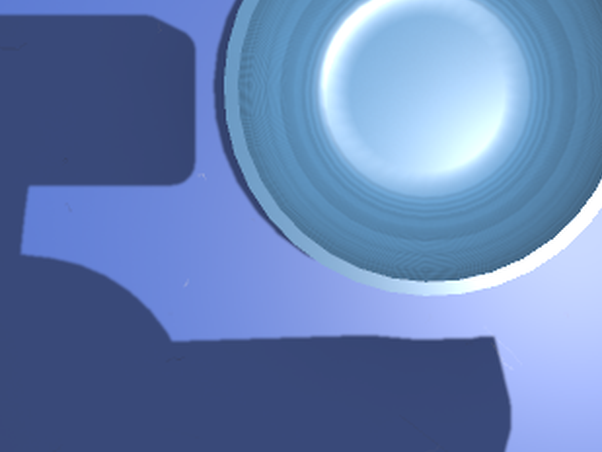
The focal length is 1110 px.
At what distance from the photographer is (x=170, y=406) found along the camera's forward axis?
0.264 meters

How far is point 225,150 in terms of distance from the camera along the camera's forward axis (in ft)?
0.857

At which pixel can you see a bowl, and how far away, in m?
[431, 86], 0.254 m

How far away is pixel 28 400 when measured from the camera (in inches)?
10.48

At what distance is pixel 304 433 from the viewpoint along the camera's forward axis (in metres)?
0.263

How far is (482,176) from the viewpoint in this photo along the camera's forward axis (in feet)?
0.834

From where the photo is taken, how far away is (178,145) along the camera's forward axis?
26.2 cm
